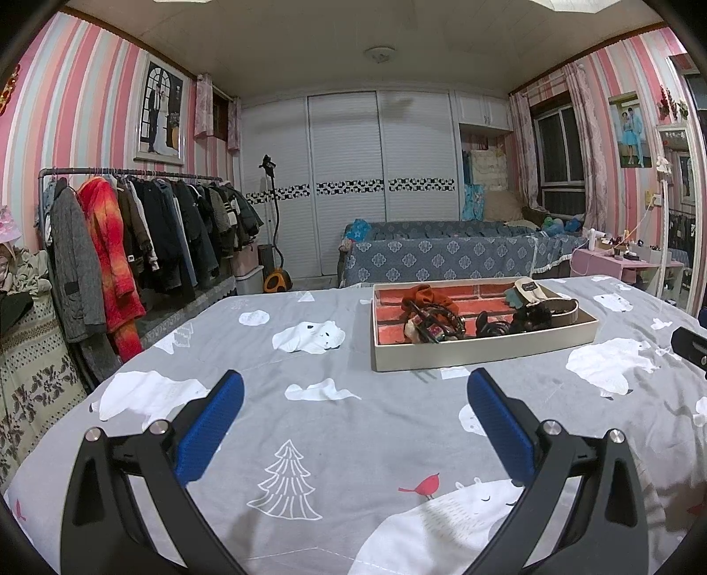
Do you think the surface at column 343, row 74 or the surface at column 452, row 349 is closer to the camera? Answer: surface at column 452, row 349
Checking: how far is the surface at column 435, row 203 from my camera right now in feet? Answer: 11.1
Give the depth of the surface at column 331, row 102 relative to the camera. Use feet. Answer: 9.8
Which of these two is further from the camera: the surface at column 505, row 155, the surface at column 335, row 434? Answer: surface at column 505, row 155
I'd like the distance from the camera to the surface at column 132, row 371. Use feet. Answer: 0.9
